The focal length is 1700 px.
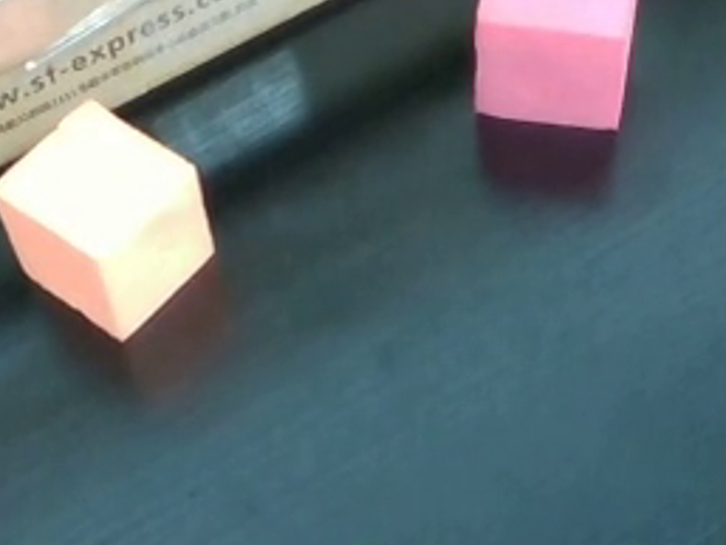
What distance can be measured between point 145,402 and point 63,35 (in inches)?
3.82

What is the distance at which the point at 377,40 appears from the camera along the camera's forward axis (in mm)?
489

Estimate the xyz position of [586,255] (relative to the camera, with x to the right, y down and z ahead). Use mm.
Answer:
(57, -4, 440)

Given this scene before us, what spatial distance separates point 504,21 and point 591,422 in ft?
0.349

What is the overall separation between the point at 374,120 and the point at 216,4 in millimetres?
53

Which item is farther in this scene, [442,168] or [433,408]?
[442,168]

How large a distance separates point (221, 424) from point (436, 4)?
14.9cm

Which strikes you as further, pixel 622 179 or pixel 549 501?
pixel 622 179

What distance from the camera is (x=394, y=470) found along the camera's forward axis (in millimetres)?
406

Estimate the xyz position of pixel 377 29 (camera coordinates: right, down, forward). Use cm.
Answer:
(0.4, -6.9, 49.1)

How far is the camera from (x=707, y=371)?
0.417m

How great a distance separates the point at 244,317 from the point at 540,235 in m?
0.080

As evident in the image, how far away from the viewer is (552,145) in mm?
462

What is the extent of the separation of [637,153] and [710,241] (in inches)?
1.34

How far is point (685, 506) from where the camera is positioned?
395 millimetres

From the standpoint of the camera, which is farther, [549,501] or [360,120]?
[360,120]

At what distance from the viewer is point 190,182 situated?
42.2cm

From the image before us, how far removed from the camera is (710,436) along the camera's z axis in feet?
1.332

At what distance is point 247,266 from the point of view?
44.5cm

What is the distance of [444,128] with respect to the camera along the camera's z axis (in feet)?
1.536

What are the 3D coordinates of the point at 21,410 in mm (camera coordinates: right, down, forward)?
(-85, 35, 424)
